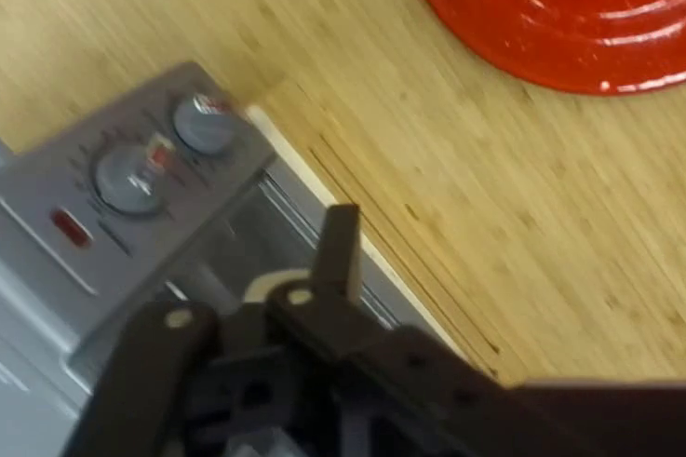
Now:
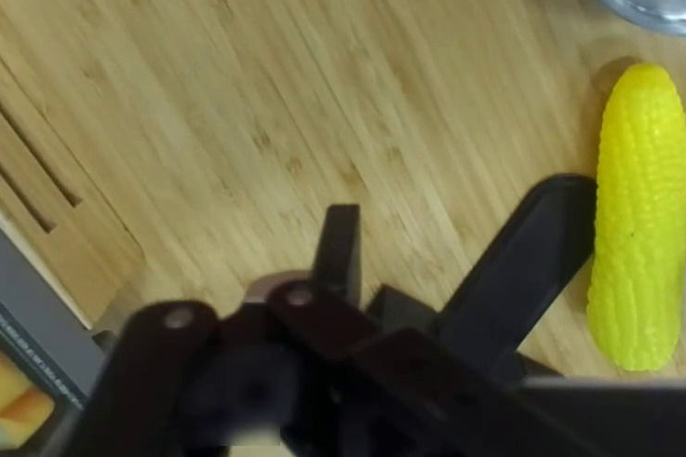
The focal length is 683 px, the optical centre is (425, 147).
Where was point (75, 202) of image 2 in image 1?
[497, 350]
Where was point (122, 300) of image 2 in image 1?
hidden
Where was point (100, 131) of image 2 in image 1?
[504, 303]
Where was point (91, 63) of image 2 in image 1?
[499, 264]
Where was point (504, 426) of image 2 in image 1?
on the gripper
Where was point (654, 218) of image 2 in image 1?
out of view
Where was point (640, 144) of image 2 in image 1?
out of view
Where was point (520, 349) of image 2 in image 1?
out of view
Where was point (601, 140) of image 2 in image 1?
out of view
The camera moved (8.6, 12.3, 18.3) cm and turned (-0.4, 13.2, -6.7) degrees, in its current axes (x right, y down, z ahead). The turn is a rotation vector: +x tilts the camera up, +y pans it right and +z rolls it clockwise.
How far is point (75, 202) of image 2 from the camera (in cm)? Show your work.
In image 1: (497, 350)
Lens distortion: small
Corrected for the turn = (497, 350) rotated by (0.4, -13.2, 6.7) degrees = (315, 344)
Shift in x = 315 - 75 = 240 px
Pixels from centre = 315 - 425 = -110 px
Depth = (focal length × move right - pixels from centre × move ahead) / shift = (683 × 8.6 - (-110) × 18.3) / 240 = (5873.8 - (-2013)) / 240 = 7886.8 / 240 = 32.9 cm
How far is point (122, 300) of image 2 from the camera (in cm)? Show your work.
In image 1: hidden, so can't triangulate
Estimated depth ≈ 37.6 cm
